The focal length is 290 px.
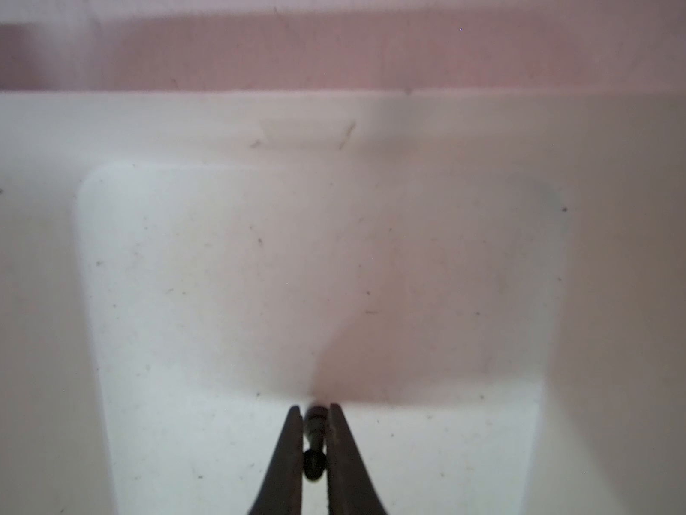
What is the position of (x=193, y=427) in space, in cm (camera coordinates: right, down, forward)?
(-5.9, 6.3, 10.8)

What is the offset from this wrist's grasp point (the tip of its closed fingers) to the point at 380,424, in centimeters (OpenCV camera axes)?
(2.5, 0.8, 1.6)

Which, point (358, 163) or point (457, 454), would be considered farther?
point (457, 454)

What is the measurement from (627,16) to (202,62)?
0.402 ft

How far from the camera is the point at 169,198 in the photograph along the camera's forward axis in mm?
91

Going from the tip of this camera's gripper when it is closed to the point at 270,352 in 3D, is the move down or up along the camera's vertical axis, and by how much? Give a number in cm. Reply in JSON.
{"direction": "up", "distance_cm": 1.7}

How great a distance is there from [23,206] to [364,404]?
0.12 m

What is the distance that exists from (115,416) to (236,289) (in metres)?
0.07

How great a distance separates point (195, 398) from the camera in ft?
0.35

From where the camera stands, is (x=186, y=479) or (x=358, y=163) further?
(x=186, y=479)

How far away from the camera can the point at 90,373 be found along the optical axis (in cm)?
10.1

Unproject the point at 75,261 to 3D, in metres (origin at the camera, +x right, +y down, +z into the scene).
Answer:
(-0.095, 0.001, 0.092)

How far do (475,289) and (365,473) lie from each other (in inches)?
2.50

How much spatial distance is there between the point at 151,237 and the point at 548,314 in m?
0.14

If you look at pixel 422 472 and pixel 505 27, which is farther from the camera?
pixel 422 472

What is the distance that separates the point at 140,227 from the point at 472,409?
13.3 centimetres

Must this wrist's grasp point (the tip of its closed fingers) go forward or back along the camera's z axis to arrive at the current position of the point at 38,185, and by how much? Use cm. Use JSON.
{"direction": "back", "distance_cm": 1.7}

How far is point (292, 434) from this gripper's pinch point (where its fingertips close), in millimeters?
18

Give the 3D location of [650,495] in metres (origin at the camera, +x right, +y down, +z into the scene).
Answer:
(0.078, 0.057, 0.083)

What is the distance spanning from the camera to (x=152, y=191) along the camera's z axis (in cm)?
9.0

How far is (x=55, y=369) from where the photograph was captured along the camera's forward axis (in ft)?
0.29

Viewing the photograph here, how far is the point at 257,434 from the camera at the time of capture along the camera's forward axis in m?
0.11

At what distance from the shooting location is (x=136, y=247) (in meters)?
0.09

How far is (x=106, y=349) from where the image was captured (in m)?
0.10

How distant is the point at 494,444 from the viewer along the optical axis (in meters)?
0.11
